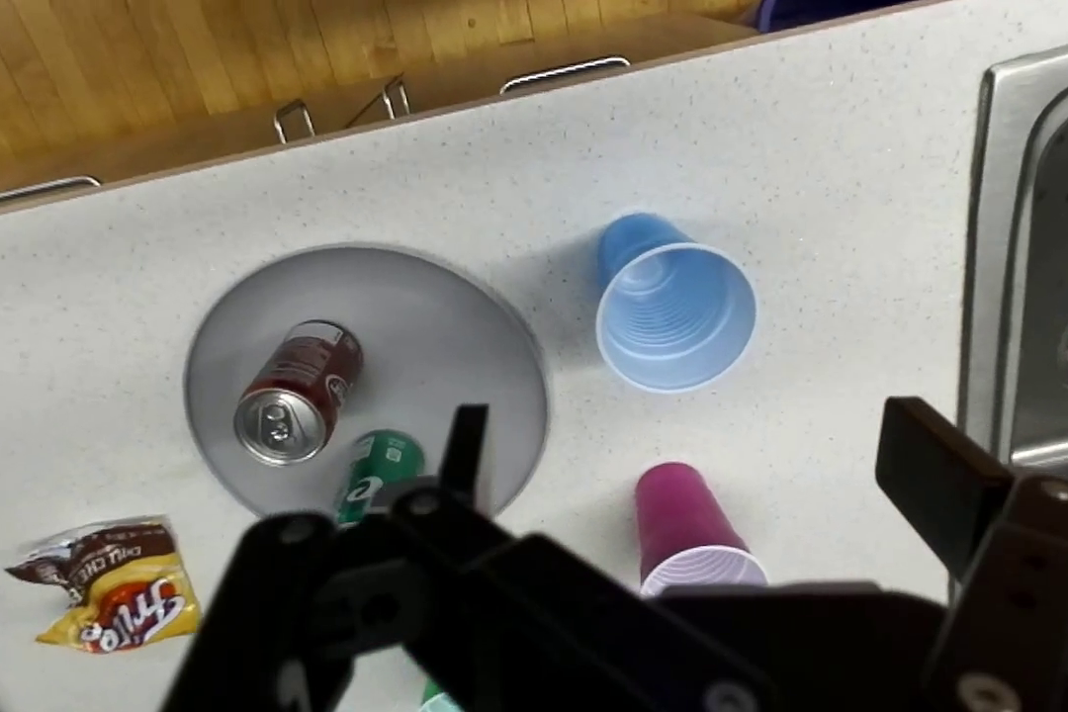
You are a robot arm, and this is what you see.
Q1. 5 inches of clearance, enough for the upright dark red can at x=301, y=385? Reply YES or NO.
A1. YES

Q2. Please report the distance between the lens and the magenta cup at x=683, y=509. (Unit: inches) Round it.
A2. 21 inches, roughly.

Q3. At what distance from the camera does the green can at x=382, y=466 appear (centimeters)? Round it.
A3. Looks like 51 centimeters.

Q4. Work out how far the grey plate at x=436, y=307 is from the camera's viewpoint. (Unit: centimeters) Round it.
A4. The camera is 51 centimeters from the grey plate at x=436, y=307.

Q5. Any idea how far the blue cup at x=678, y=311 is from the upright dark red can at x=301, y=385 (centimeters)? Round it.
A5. Estimated: 24 centimeters.

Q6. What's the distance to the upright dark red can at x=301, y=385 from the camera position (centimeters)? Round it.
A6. It's 43 centimeters away.

